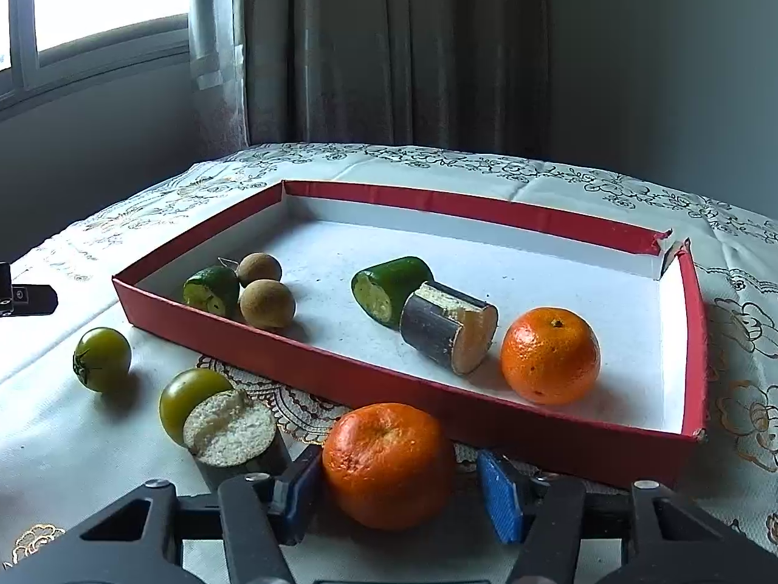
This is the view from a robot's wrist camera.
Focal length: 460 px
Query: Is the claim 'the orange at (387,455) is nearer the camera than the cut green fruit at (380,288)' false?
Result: no
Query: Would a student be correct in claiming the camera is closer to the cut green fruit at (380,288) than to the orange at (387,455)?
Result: no
